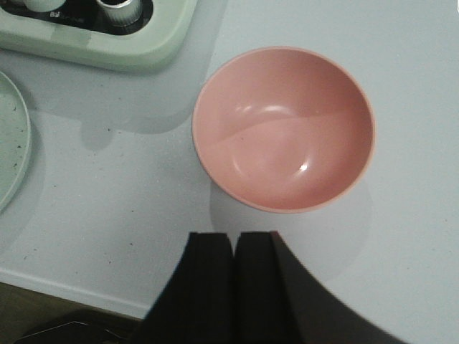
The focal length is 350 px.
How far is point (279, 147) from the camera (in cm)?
30.2
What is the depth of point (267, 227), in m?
0.295
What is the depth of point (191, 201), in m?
0.303
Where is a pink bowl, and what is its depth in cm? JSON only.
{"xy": [284, 122], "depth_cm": 29.9}
